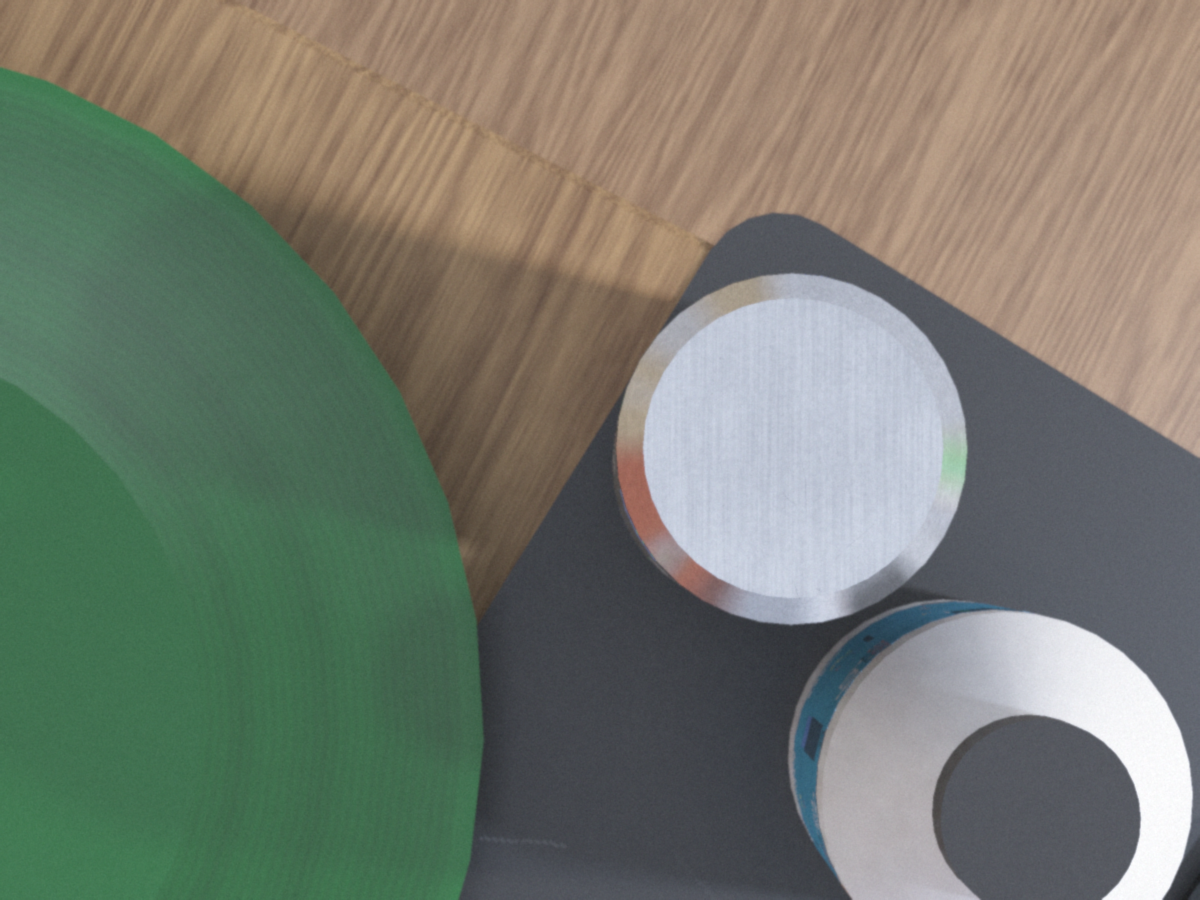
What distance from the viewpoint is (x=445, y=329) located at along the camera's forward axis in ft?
2.045

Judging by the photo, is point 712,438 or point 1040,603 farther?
point 1040,603

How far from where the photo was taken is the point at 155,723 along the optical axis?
2.025 feet

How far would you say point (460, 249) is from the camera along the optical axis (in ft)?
2.046

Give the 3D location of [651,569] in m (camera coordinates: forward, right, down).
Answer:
(0.621, 0.010, 0.023)

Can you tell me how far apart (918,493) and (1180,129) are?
0.777 meters

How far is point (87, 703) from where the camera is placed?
0.617 meters

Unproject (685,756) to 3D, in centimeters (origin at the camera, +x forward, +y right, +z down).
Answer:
(62.0, 1.6, 5.8)

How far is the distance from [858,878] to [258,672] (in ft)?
0.466

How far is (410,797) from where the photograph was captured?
60.4cm

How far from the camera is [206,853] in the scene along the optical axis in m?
0.615

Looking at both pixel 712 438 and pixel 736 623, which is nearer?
pixel 712 438

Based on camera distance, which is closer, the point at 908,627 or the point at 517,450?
the point at 908,627

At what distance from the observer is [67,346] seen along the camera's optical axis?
615 mm

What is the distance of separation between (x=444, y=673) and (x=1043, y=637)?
128 millimetres

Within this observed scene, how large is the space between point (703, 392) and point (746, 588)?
0.030 metres

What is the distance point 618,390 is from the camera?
2.044 feet
